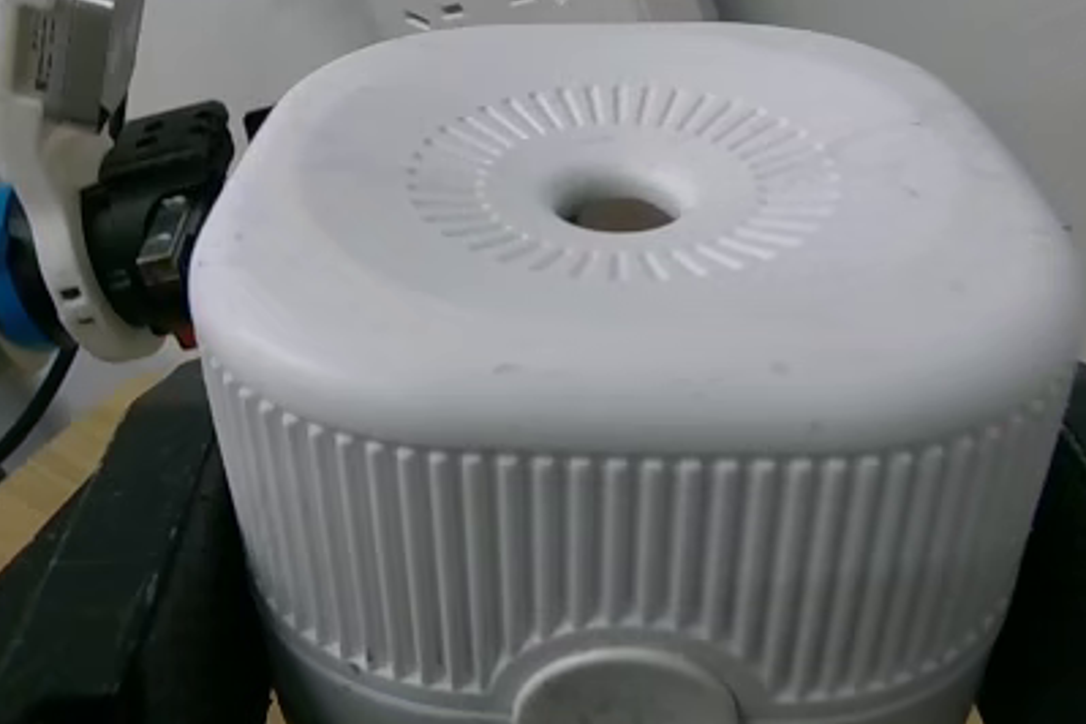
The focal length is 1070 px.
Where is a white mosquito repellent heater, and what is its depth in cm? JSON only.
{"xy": [643, 349], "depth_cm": 5.7}
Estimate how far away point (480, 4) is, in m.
0.269
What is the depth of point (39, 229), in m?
0.262
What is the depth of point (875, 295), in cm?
6.1
